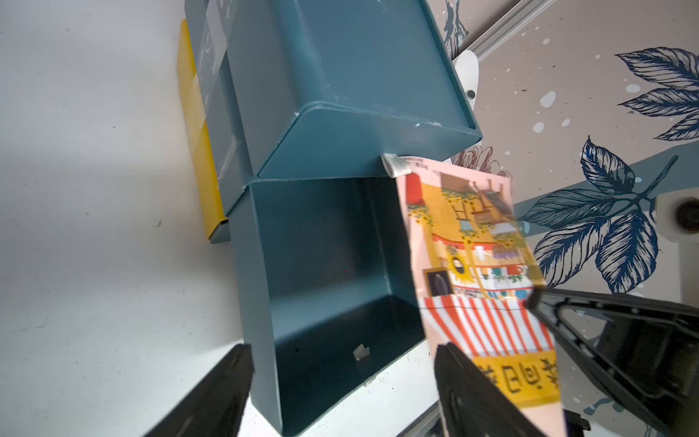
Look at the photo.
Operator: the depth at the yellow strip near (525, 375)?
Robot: 13.7 cm or so.
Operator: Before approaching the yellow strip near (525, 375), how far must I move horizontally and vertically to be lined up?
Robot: The offset is 10.1 cm right and 5.0 cm down.
